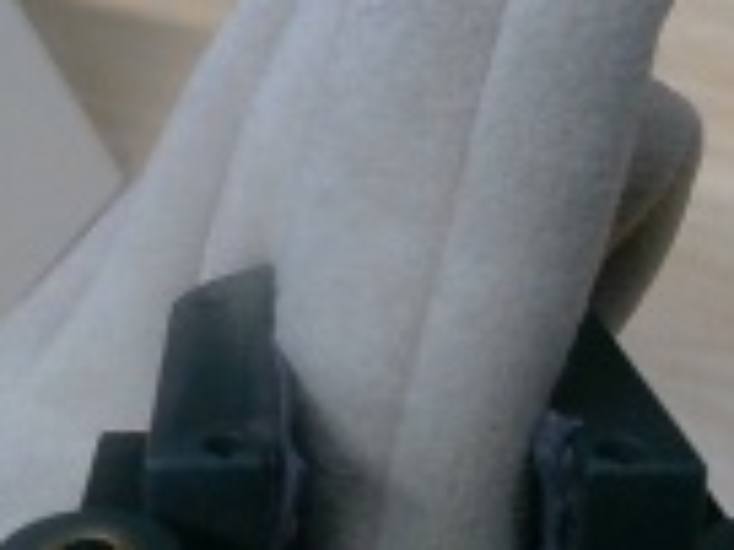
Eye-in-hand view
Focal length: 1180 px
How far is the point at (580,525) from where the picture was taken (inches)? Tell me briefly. Roughly 3.0 inches.
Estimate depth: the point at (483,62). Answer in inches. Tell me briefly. 3.3 inches or so.
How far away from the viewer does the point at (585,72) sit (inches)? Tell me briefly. It's roughly 3.2 inches from the lens.
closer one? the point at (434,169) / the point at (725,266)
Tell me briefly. It's the point at (434,169).
